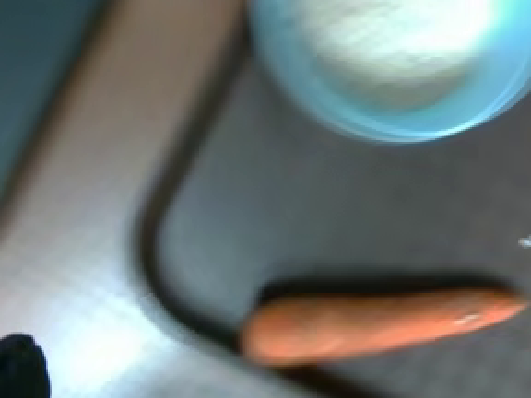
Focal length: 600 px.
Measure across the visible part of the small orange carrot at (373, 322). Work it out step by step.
True size ≈ 13.7 cm
Edges: (242, 335), (527, 307)
Size in the image = √((527 - 242)² + (335 - 307)²) = 286 px
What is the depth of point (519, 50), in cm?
25.4
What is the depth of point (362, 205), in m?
0.29
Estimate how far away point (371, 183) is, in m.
0.29
